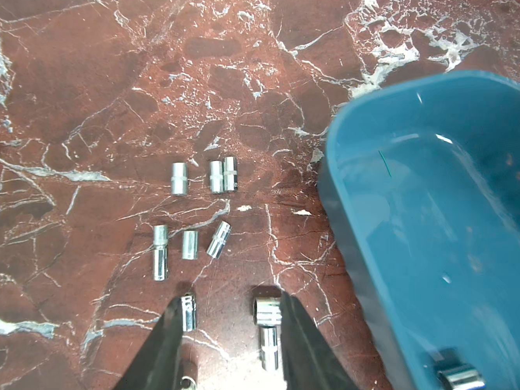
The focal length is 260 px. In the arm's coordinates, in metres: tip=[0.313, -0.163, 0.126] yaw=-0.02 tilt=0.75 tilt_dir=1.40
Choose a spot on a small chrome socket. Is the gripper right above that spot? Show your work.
Small chrome socket: pixel (224, 229)
Where the gripper would land: (213, 270)
Gap right in the image ≈ 0.008 m
Gap up in the image ≈ 0.028 m
Image right, in the arm's axes = (cos(yaw), sin(yaw)) = (cos(-0.02), sin(-0.02)) = (1.000, -0.020)
Image up, in the arm's axes = (-sin(yaw), cos(yaw)) = (0.020, 1.000)
Move = gap right * image right + gap up * image up = 0.008 * (1.000, -0.020) + 0.028 * (0.020, 1.000) = (0.009, 0.028) m
New position = tip + move = (0.313, -0.163) + (0.009, 0.028) = (0.322, -0.135) m
Distance to move = sqrt(0.009^2 + 0.028^2) = 0.029 m
Lined up (within 0.02 m)? 0.029 >= 0.02, so no
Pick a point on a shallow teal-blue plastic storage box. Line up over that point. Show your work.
Shallow teal-blue plastic storage box: pixel (464, 187)
Where the gripper would land: (213, 270)
Gap right in the image ≈ 0.213 m
Gap up in the image ≈ 0.061 m
Image right, in the arm's axes = (cos(yaw), sin(yaw)) = (cos(-0.02), sin(-0.02)) = (1.000, -0.020)
Image up, in the arm's axes = (-sin(yaw), cos(yaw)) = (0.020, 1.000)
Move = gap right * image right + gap up * image up = 0.213 * (1.000, -0.020) + 0.061 * (0.020, 1.000) = (0.214, 0.057) m
New position = tip + move = (0.313, -0.163) + (0.214, 0.057) = (0.527, -0.106) m
Distance to move = sqrt(0.214^2 + 0.057^2) = 0.221 m
Lined up before moving (within 0.02 m)? 0.221 >= 0.02, so no
